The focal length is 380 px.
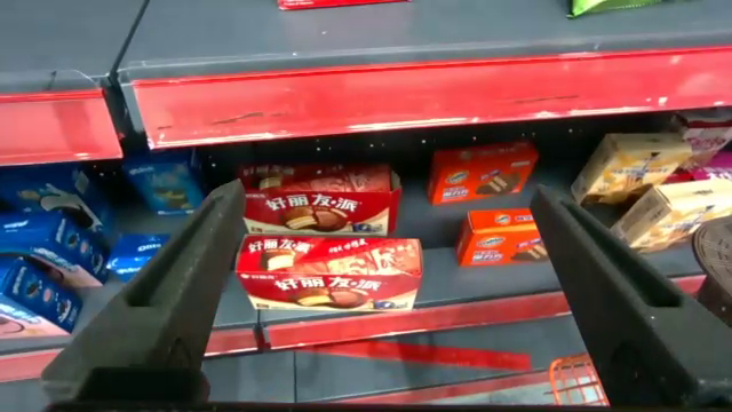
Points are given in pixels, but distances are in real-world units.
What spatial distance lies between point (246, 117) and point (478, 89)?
158mm

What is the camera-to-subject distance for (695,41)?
249mm

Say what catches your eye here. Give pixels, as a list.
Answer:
- red boxes (326, 275)

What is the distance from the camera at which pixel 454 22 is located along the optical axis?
0.253 meters

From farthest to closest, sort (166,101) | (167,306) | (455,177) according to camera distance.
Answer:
(455,177) > (166,101) > (167,306)

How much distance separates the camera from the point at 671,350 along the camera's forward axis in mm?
66

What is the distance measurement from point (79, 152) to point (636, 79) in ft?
1.249

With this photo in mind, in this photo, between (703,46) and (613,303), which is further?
(703,46)

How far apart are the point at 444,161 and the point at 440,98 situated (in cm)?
30.2

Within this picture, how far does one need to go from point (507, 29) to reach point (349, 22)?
0.106 meters

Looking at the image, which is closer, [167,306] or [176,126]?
[167,306]

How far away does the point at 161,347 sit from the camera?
6.9 centimetres

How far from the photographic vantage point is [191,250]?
0.293ft

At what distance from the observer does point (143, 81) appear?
221mm

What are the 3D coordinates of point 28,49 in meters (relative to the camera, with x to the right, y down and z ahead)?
(-0.215, -0.100, 0.238)

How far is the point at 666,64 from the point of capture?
25.8 centimetres

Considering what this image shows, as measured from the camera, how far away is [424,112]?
261 mm

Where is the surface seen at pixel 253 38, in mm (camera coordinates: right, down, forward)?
(-73, -110, 245)
